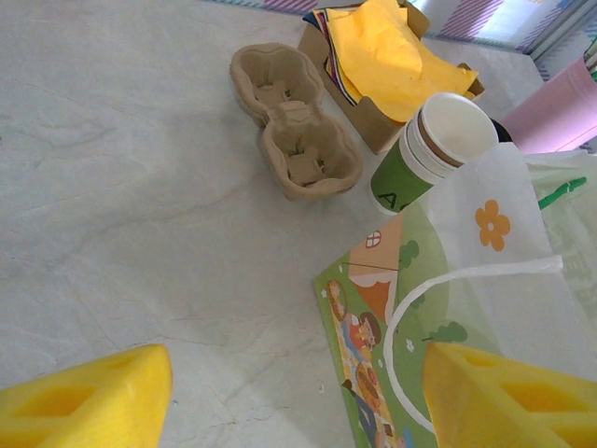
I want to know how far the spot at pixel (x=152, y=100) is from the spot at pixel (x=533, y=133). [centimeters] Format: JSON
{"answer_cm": 53.6}

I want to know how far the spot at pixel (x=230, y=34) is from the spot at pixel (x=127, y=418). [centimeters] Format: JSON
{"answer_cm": 55.1}

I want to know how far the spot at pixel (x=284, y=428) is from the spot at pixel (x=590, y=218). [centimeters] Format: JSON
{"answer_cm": 29.8}

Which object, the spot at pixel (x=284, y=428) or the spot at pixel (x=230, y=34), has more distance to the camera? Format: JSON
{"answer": "spot at pixel (x=230, y=34)"}

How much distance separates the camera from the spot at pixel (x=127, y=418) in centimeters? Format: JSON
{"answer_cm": 7.1}

